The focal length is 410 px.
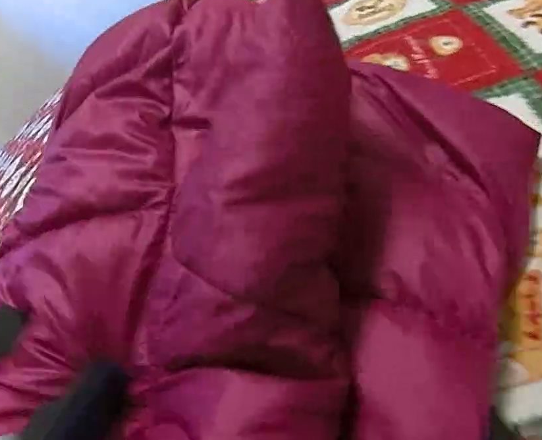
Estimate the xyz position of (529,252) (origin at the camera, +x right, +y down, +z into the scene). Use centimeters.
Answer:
(7.8, 0.8, 10.4)

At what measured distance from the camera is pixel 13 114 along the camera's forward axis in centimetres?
198.2

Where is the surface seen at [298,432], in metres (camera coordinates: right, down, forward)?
(0.006, 0.045, 0.077)

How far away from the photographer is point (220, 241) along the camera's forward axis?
3.48 inches

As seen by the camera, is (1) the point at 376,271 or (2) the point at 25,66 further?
(2) the point at 25,66

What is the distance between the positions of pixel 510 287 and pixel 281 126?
0.079 meters

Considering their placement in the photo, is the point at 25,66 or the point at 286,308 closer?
the point at 286,308

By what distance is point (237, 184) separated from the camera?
88mm

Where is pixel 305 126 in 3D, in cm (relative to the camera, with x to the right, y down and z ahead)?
(0.8, -2.1, 9.0)

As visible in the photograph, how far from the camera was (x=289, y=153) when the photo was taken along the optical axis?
89 mm

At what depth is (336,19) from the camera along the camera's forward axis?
27.6 cm

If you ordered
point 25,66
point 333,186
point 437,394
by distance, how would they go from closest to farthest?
point 437,394 < point 333,186 < point 25,66

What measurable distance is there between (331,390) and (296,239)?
3.5 centimetres

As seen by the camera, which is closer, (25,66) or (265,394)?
(265,394)

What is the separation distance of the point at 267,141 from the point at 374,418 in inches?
2.62

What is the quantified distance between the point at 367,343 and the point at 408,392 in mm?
16

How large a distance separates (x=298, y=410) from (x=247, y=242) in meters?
0.038

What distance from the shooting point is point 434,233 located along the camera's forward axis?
9.8 cm

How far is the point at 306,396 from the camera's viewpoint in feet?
0.262

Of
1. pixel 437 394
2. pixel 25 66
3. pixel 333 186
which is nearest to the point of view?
pixel 437 394

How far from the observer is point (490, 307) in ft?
0.279

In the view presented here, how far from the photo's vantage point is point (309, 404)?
8.0 centimetres

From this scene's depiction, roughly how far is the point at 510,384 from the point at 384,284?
44 millimetres
